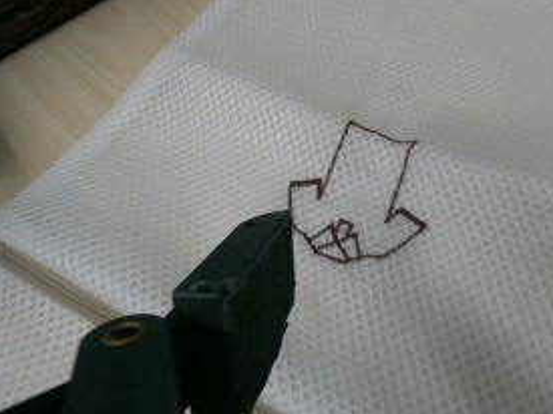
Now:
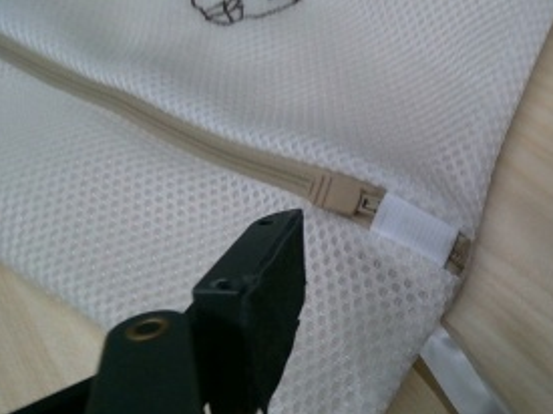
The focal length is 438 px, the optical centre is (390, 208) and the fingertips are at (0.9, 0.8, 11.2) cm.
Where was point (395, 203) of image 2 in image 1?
out of view
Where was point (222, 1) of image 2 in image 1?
[329, 223]
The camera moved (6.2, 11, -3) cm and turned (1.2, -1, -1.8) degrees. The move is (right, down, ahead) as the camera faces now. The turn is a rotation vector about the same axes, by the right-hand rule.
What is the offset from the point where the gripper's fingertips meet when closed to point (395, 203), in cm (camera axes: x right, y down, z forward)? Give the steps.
Match in image 1: out of view, so can't triangulate
Depth ≈ 12.3 cm
Right of the camera = (x − centre x) × depth ÷ focal length = (395 − 390) × 12.3 ÷ 438 = 0.1 cm
Down from the camera = (y − centre y) × depth ÷ focal length = (203 − 208) × 12.3 ÷ 438 = -0.1 cm
From the fingertips = (right, down, depth) − fingertips = (0.1, -0.1, 12.3) − (0.9, 0.8, 11.2) = (-0.8, -0.9, 1.1) cm
Between the fingers? maybe
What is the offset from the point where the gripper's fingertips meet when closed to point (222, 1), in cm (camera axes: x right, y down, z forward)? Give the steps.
Match in image 1: (329, 223)
Lens distortion: small
Corrected for the turn = (329, 223) rotated by (-1.2, 1, 1.8) degrees = (336, 230)
Shift in y = 230 − 1 = 229 px
Pixels from centre = 230 − 208 = 22 px
Depth = (focal length × move down − pixels from centre × move ahead) ÷ shift = (438 × 11 − 22 × (-3)) ÷ 229 = (4818 − (-66)) ÷ 229 = 4884 ÷ 229 = 21.3 cm
Right of the camera = (x − centre x) × depth ÷ focal length = (222 − 390) × 21.3 ÷ 438 = -8.2 cm
Down from the camera = (y − centre y) × depth ÷ focal length = (1 − 208) × 21.3 ÷ 438 = -10.1 cm
From the fingertips = (right, down, depth) − fingertips = (-8.2, -10.1, 21.3) − (0.9, 0.8, 11.2) = (-9.1, -10.9, 10.1) cm
Between the fingers? no
